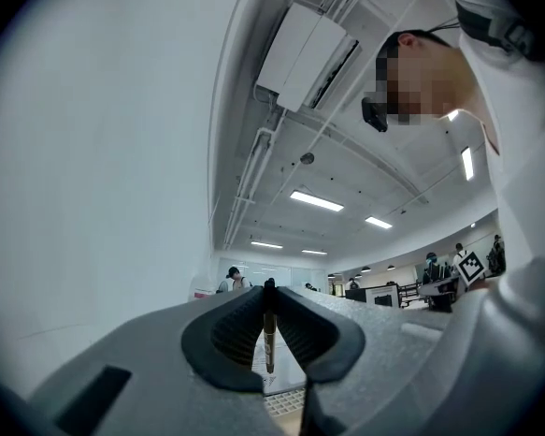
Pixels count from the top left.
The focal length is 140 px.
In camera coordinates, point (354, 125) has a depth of 193.3 centimeters.
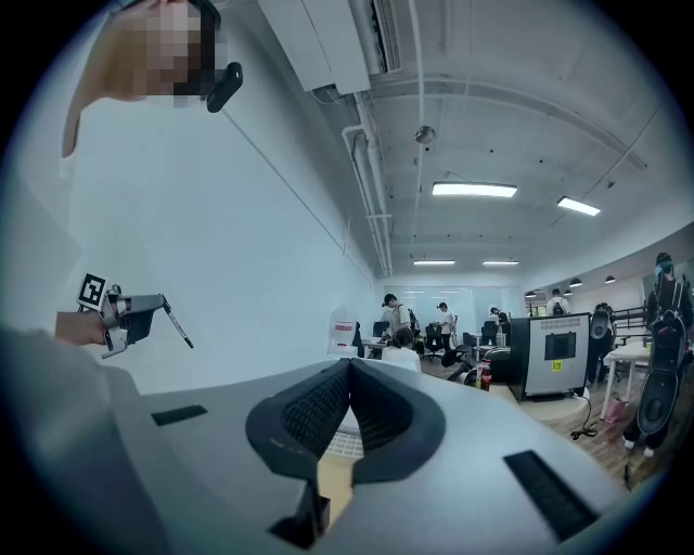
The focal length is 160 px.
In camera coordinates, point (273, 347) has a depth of 102.5 centimeters.
